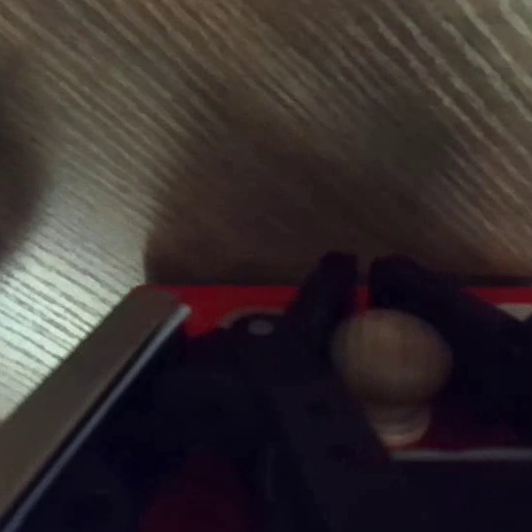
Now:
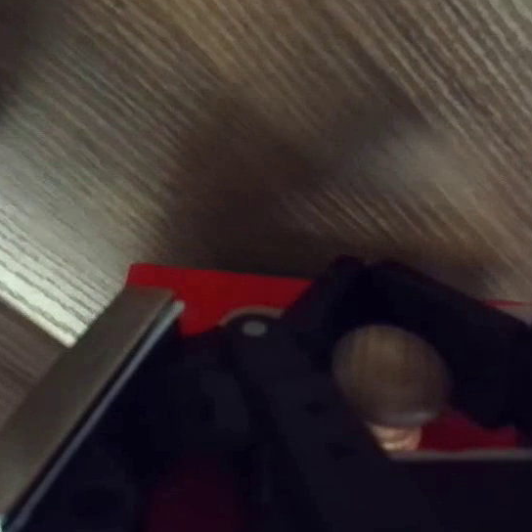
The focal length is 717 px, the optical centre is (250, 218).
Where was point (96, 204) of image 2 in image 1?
hidden
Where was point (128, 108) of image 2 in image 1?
[135, 277]
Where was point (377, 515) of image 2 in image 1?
on the gripper
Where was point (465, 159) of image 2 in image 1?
hidden
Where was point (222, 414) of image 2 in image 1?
on the gripper
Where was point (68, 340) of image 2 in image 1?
hidden
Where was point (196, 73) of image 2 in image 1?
[197, 245]
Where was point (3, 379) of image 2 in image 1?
hidden
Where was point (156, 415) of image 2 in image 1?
on the gripper
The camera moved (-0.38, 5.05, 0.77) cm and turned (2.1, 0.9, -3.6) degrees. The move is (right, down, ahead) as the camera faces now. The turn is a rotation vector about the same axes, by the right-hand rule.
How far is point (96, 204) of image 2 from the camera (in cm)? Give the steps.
In image 1: hidden, so can't triangulate
Depth by eye ≈ 20.4 cm
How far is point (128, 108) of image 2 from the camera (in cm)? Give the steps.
In image 1: (135, 277)
Lens distortion: small
With the camera's turn undone = (135, 277) rotated by (-2.1, -0.9, 3.6) degrees = (119, 296)
Parallax in y = 296 - 108 = 188 px
Pixels from centre = 296 - 218 = 78 px
Depth = (focal length * move down - pixels from centre * move ahead) / parallax = (717 * 5.05 - 78 * 0.77) / 188 = (3620.85 - 60.06) / 188 = 3560.79 / 188 = 18.9 cm
